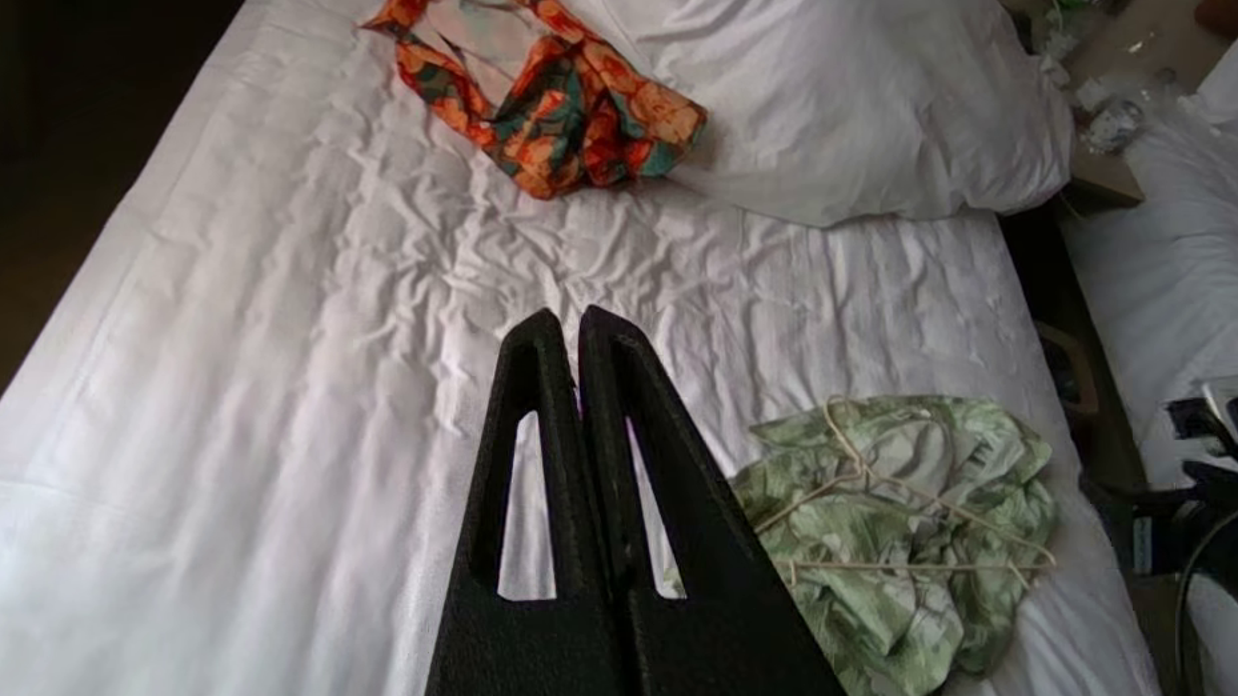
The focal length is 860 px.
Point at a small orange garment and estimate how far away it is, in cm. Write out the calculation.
Position in the image: (579, 123)
Edge pixels: (476, 144), (578, 20)
Size in the image = √((578 − 476)² + (144 − 20)²) = 161 px
True size ≈ 19.9 cm
Depth = focal length × true size / size in the image = 860 × 19.9 / 161 = 106.3 cm
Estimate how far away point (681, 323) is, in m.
1.00
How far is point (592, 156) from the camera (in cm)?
104.0
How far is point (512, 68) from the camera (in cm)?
106.5
